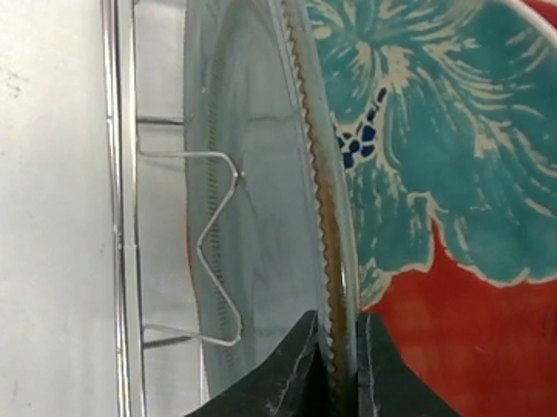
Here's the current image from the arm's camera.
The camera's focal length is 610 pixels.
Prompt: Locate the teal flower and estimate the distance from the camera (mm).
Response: (506, 223), 205 mm

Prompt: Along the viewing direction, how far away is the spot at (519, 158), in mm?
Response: About 200 mm from the camera.

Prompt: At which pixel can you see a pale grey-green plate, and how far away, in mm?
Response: (244, 145), 224 mm

